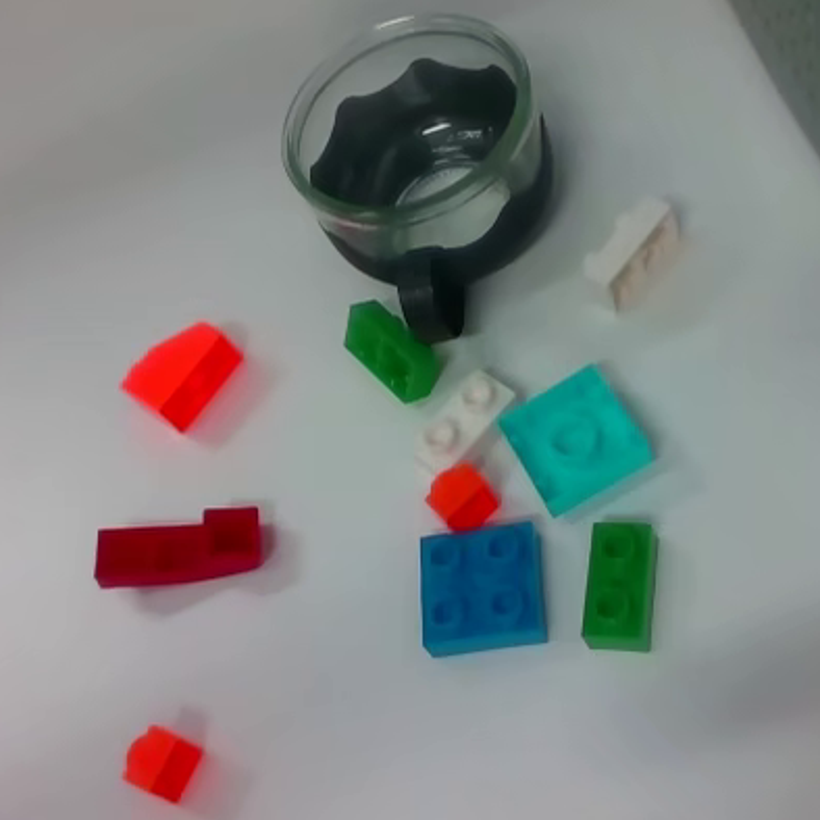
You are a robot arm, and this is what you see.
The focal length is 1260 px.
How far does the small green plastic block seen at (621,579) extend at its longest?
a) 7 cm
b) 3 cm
b)
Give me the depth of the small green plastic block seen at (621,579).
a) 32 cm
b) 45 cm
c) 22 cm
a)
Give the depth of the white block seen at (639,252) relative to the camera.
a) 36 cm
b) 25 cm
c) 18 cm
a)
